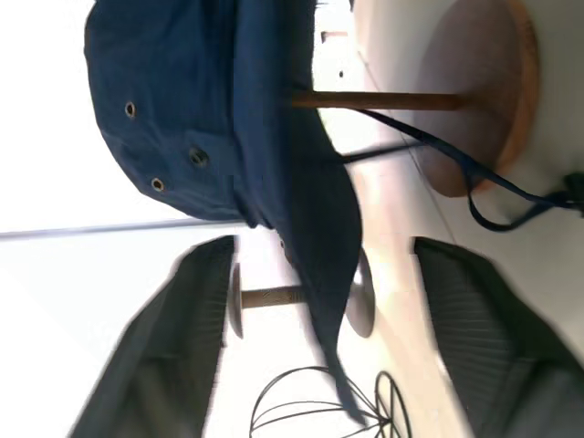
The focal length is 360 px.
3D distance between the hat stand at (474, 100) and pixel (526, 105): 4.5 cm
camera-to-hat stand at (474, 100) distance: 23.9 cm
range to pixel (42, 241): 96.6 cm
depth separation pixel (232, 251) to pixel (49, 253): 85.5 cm
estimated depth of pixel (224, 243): 9.1 cm
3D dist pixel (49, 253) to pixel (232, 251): 106.5 cm
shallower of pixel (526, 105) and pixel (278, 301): Pixel (526, 105)
